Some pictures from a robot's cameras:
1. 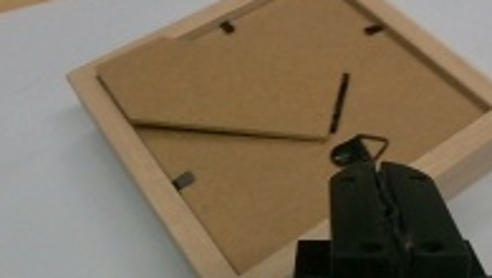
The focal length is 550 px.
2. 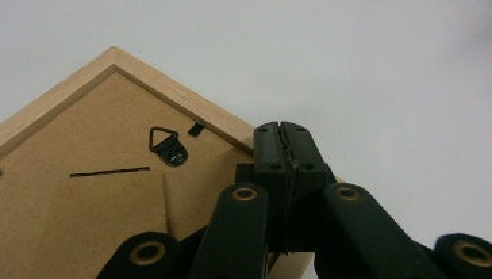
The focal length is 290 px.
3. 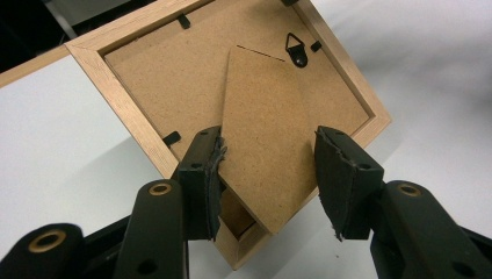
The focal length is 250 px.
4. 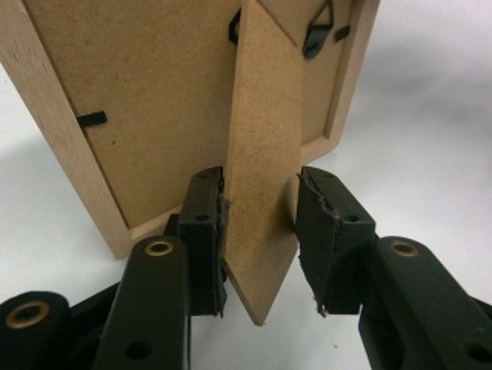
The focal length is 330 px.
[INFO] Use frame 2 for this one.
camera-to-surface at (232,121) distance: 14.2 centimeters
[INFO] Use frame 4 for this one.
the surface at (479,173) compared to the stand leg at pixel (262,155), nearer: the stand leg at pixel (262,155)
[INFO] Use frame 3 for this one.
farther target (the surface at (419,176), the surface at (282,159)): the surface at (419,176)
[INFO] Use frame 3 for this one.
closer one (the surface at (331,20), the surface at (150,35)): the surface at (150,35)
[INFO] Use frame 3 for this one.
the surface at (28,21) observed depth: 148.3 centimeters
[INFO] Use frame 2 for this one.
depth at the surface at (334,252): 6.7 centimeters
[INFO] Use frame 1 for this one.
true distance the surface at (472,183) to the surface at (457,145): 2.4 centimeters
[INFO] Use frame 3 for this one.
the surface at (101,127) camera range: 21.5 centimeters
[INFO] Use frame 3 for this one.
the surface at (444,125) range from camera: 16.3 centimeters
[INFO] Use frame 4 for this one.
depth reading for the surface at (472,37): 25.6 centimeters
